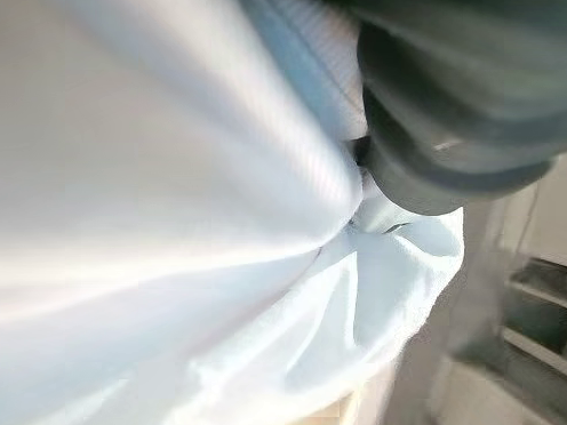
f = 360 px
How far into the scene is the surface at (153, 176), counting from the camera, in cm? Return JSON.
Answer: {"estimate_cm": 7.1}
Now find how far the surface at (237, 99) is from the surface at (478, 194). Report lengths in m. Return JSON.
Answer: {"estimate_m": 0.056}
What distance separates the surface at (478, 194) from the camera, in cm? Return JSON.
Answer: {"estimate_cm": 7.7}
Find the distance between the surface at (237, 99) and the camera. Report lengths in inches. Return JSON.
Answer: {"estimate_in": 2.8}
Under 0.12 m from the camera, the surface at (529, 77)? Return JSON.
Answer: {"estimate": true}
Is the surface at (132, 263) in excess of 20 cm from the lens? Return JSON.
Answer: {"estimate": false}
